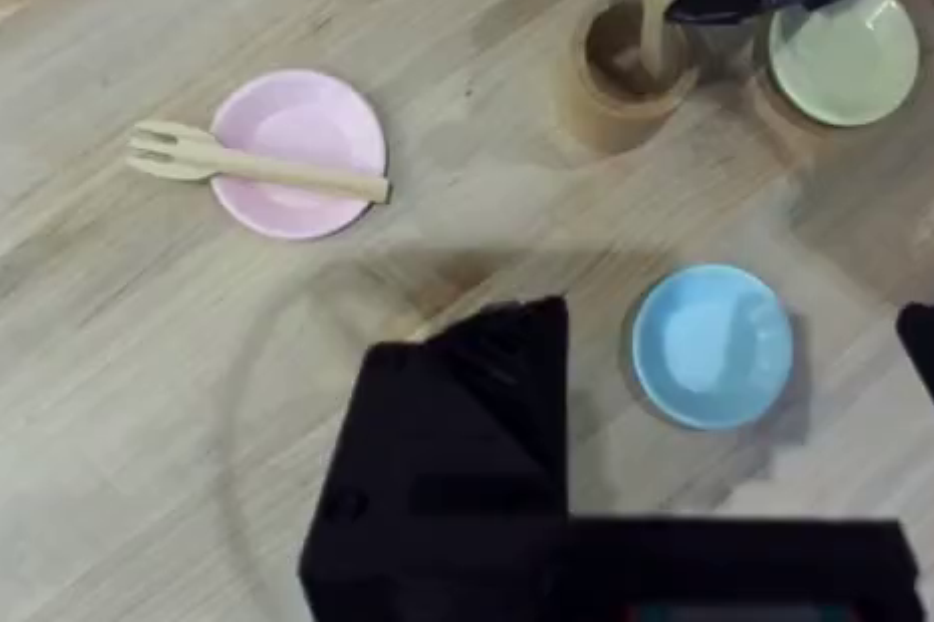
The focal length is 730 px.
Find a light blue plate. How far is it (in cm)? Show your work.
Pixel: (712, 344)
Edge pixels: (712, 265), (712, 428)
Apparent size = 428 - 265 = 163 px
Physical size ≈ 7.8 cm
Distance from the camera = focal length * physical size / apparent size = 730 * 7.8 / 163 = 34.9 cm
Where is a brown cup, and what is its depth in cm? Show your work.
Pixel: (613, 119)
Edge pixels: (569, 50), (674, 108)
Apparent size = sqrt((674 - 569)^2 + (108 - 50)^2) = 120 px
Physical size ≈ 5.1 cm
Distance from the camera = focal length * physical size / apparent size = 730 * 5.1 / 120 = 31.0 cm
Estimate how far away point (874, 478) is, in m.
0.366
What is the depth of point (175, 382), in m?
0.330
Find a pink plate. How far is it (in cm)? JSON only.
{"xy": [298, 117], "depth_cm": 34.2}
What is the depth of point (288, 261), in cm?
34.1
